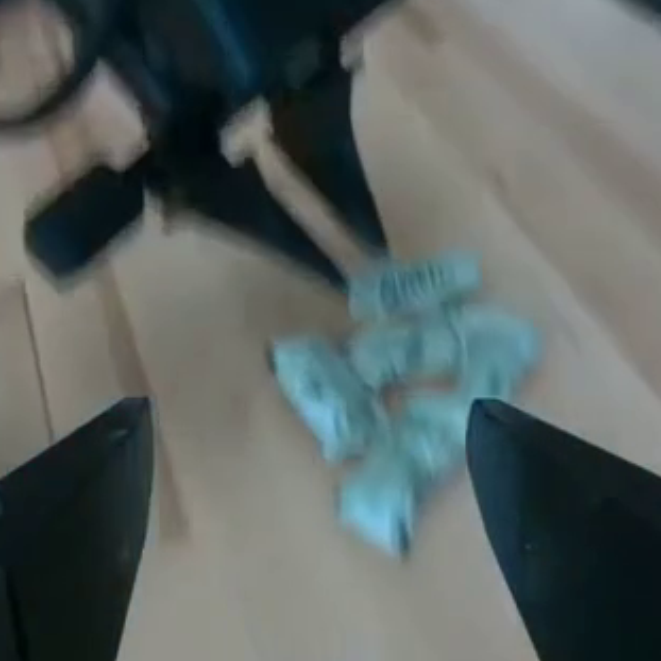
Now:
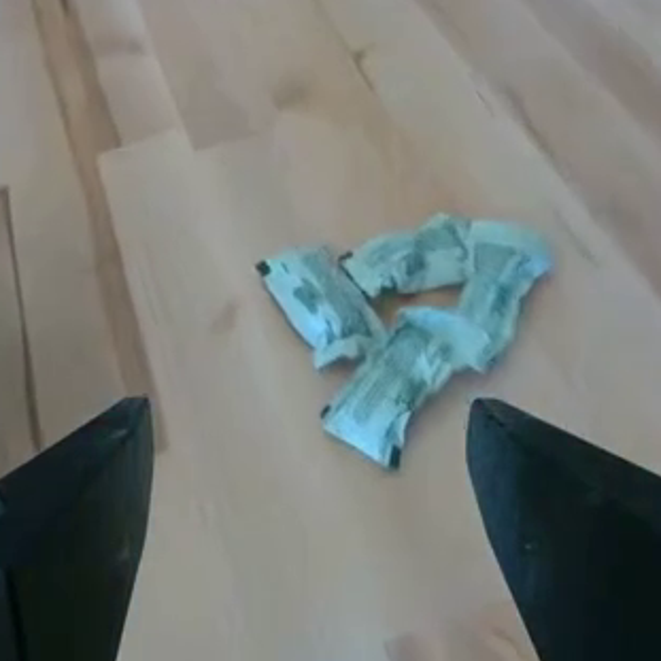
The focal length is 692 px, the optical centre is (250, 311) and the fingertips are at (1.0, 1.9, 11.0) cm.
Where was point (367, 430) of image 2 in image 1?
[377, 515]
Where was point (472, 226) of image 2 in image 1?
[464, 312]
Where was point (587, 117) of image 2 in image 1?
[567, 198]
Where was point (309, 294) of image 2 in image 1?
[316, 387]
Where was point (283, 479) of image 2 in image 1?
[301, 565]
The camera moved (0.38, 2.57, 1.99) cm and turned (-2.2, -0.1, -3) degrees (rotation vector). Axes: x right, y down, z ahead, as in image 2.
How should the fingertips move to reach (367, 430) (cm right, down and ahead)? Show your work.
Same point in image 1: (377, 515)
Lens distortion: small
Corrected for the turn = (377, 515) rotated by (2.2, 0.1, 3) degrees = (367, 493)
Disparity in y = 493 - 430 = 63 px
Pixels from centre = 493 - 311 = 182 px
Depth = (focal length * move down - pixels from centre * move ahead) / disparity = (692 * 2.57 - 182 * 1.99) / 63 = (1778.44 - 362.18) / 63 = 1416.26 / 63 = 22.5 cm
Right of the camera = (x - centre x) * depth / focal length = (367 - 250) * 22.5 / 692 = 3.8 cm
Down from the camera = (y - centre y) * depth / focal length = (430 - 311) * 22.5 / 692 = 3.9 cm
Offset = (right, down, depth) - fingertips = (3.8, 3.9, 22.5) - (1.0, 1.9, 11.0) = (2.8, 2.0, 11.5) cm
Is that point where the fingertips would close? no
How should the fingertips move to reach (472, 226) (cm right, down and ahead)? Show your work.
Same point in image 1: (464, 312)
Lens distortion: small
Corrected for the turn = (464, 312) rotated by (2.2, 0.1, 3) degrees = (466, 297)
Disparity in y = 297 - 226 = 71 px
Pixels from centre = 297 - 311 = -14 px
Depth = (focal length * move down - pixels from centre * move ahead) / disparity = (692 * 2.57 - (-14) * 1.99) / 71 = (1778.44 - (-27.86)) / 71 = 1806.3 / 71 = 25.4 cm
Right of the camera = (x - centre x) * depth / focal length = (472 - 250) * 25.4 / 692 = 8.1 cm
Down from the camera = (y - centre y) * depth / focal length = (226 - 311) * 25.4 / 692 = -3.1 cm
Offset = (right, down, depth) - fingertips = (8.1, -3.1, 25.4) - (1.0, 1.9, 11.0) = (7.1, -5.0, 14.4) cm
Is that point where the fingertips would close? no
